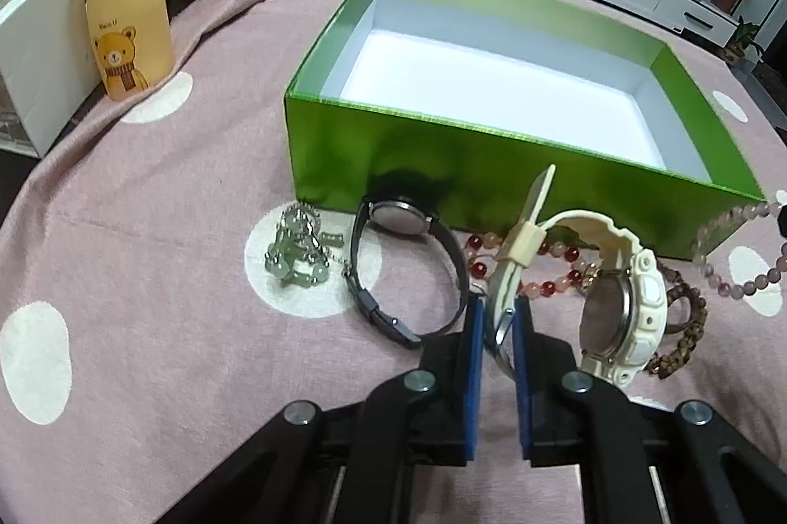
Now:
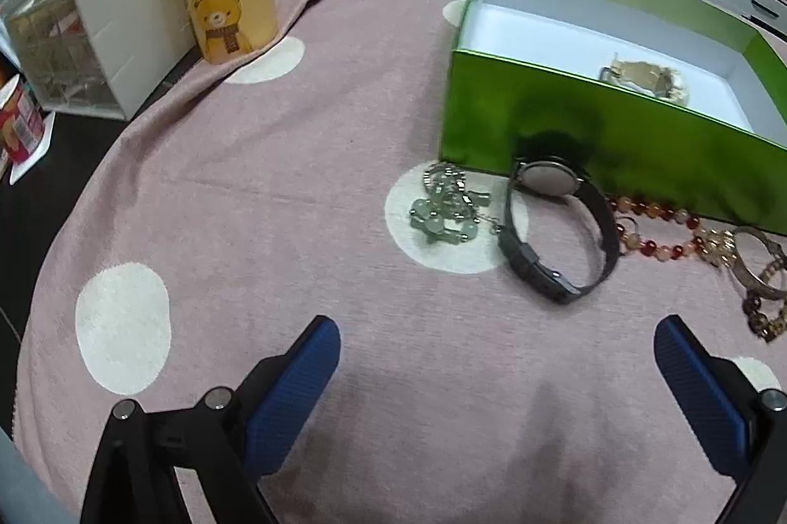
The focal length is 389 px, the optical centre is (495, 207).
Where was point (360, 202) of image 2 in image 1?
[223, 245]
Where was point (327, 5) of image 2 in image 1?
[221, 37]
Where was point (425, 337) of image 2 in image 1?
[275, 380]
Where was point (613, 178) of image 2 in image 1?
[477, 213]
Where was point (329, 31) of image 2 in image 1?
[218, 65]
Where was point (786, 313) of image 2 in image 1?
[684, 346]
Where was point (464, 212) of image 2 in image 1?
[315, 255]
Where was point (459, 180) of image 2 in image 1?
[309, 223]
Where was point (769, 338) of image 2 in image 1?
[662, 375]
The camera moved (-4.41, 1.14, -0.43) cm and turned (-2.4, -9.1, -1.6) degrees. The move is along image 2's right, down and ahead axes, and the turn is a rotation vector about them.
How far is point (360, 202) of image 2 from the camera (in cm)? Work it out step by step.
Match in image 1: (223, 245)
Lens distortion: too large to triangulate
Estimated depth: about 18.6 cm
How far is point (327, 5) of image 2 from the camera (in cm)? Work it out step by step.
Match in image 1: (221, 37)
Lens distortion: too large to triangulate
Estimated depth: about 28.6 cm
